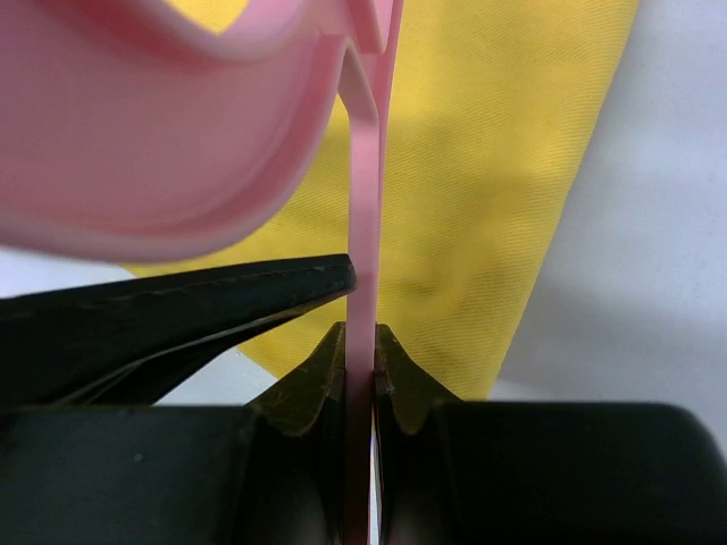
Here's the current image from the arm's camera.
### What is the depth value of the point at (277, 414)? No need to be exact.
3 in from the camera.

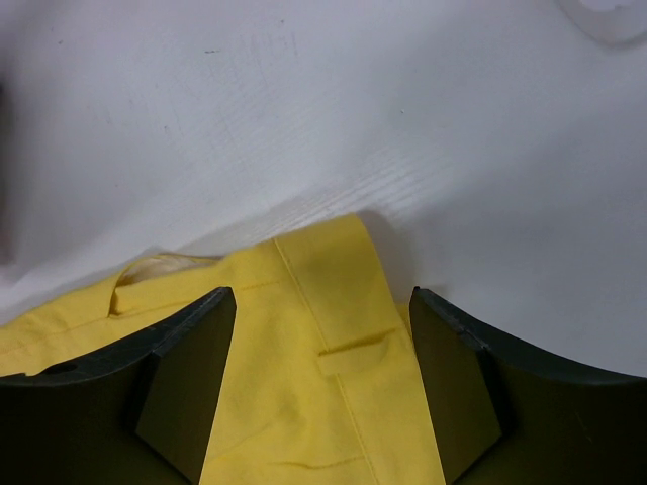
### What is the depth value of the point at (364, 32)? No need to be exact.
8 in from the camera.

